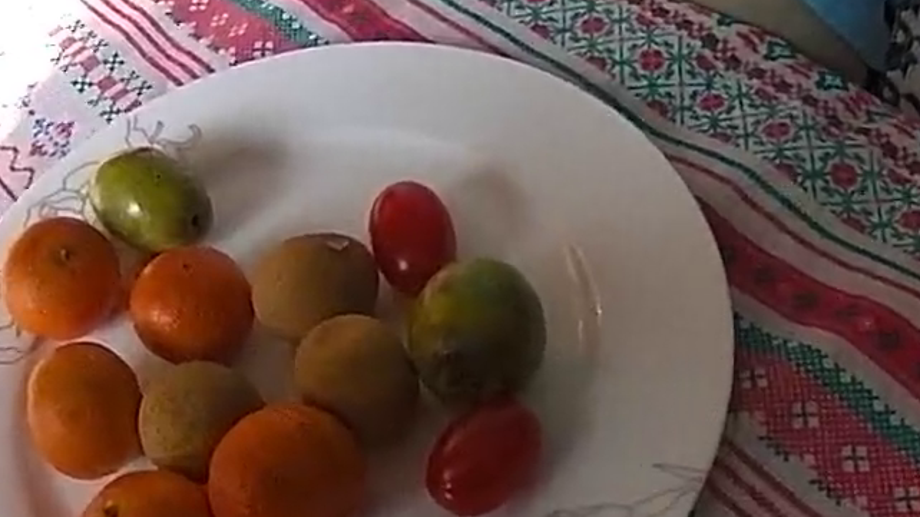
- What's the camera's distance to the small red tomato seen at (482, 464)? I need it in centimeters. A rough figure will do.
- 21 centimeters
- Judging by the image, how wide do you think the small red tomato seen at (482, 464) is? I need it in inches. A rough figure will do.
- 1 inch
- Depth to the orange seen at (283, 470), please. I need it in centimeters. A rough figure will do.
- 20 centimeters
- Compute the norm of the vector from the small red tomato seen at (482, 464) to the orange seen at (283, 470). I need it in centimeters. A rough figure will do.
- 4 centimeters
